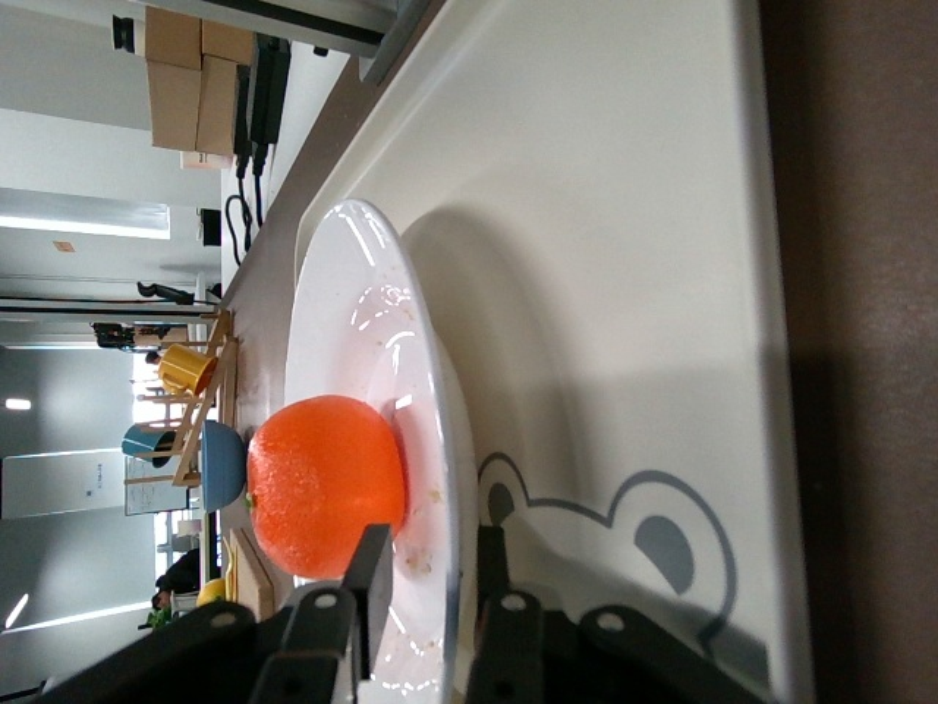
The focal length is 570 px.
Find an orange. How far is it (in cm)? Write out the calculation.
Position in the image: (324, 458)
Opposite edges: (250, 499), (403, 474)
Apparent size = sqrt((403 - 250)^2 + (499 - 474)^2) = 155 px
Real size ≈ 5.8 cm
Depth = focal length * real size / apparent size = 570 * 5.8 / 155 = 21.3 cm
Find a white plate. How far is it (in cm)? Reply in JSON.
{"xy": [362, 341], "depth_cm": 25.8}
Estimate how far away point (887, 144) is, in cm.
8.8
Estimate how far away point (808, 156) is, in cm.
9.9
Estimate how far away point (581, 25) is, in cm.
15.0
